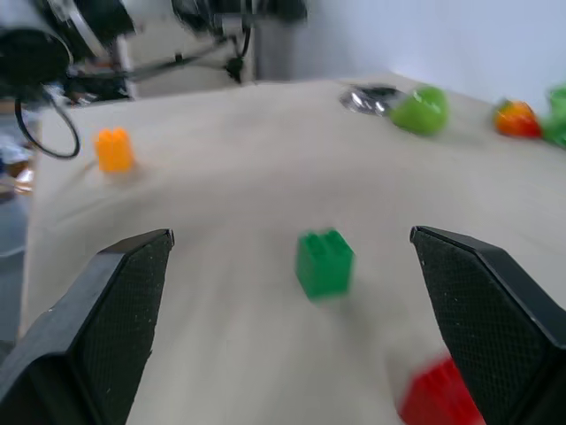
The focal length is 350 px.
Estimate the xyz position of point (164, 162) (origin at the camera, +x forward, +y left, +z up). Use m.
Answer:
(0.437, 0.143, 0.060)

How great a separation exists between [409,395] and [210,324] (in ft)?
0.428

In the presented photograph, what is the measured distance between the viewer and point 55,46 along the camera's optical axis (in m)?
0.293

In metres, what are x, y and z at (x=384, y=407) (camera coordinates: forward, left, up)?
(0.189, -0.058, -0.109)

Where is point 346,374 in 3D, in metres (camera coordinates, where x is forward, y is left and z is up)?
(0.206, -0.041, -0.098)

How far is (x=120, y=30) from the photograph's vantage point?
335 millimetres

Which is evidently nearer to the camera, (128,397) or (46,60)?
(128,397)

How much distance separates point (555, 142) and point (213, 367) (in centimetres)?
59.3

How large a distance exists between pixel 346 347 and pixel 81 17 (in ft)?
1.163

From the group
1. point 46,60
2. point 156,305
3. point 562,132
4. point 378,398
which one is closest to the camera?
point 156,305

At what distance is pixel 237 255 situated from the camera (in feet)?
0.972

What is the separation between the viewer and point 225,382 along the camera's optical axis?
0.202m

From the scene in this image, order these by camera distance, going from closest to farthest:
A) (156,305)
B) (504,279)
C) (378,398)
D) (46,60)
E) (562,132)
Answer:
(504,279), (156,305), (378,398), (46,60), (562,132)

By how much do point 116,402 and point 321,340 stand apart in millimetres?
179

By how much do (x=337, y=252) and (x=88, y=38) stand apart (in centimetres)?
30.0

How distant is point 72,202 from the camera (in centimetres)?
36.0

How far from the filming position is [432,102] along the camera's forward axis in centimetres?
51.1

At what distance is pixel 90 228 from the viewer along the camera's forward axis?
0.328 metres

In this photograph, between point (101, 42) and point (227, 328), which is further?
point (101, 42)

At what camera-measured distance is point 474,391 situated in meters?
0.073

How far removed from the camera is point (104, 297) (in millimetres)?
64

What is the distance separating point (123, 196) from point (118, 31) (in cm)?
16.4
